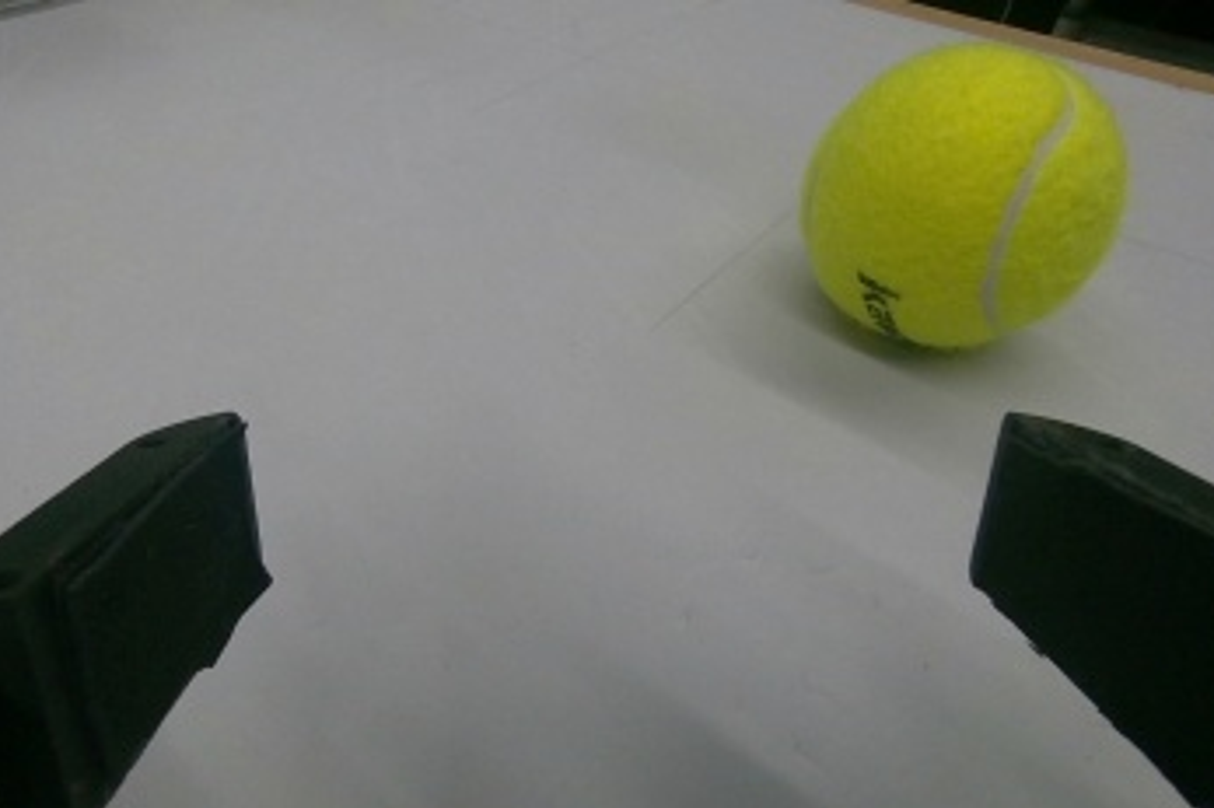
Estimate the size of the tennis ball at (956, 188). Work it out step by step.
Real size ≈ 6.1 cm
Endpoints: (861, 93), (1066, 298)
Size in pixels = √((1066 − 861)² + (298 − 93)²) = 290 px
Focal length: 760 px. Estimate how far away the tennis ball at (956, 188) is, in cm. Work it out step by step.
Depth = focal length × real size / size in pixels = 760 × 6.1 / 290 = 16.0 cm
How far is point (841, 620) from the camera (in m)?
0.136
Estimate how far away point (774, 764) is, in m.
0.118
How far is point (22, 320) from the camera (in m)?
0.184
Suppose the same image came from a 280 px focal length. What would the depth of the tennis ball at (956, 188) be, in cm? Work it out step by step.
Depth = focal length × real size / size in pixels = 280 × 6.1 / 290 = 5.9 cm
